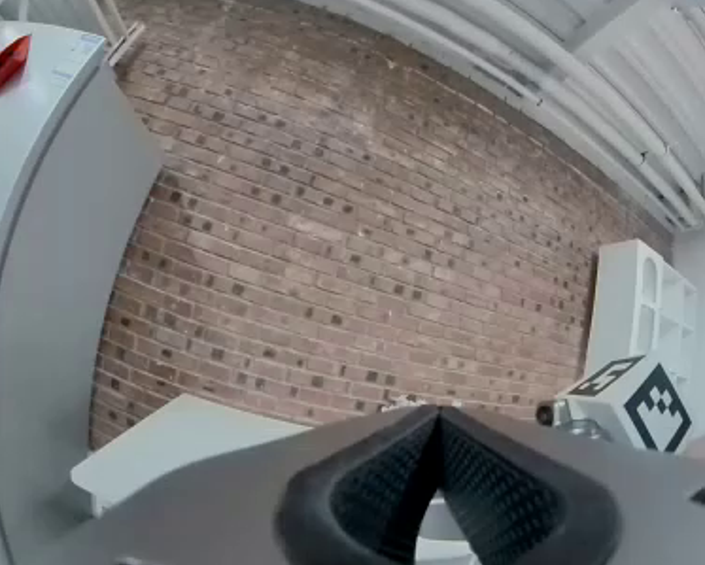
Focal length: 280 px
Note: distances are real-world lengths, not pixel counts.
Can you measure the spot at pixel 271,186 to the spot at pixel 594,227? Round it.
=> Approximately 189 centimetres.
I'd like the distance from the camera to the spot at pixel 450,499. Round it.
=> Approximately 9 centimetres.
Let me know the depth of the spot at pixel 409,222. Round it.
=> Approximately 117 centimetres.
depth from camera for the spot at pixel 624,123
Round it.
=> Approximately 113 centimetres.
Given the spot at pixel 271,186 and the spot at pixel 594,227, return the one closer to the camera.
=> The spot at pixel 271,186.
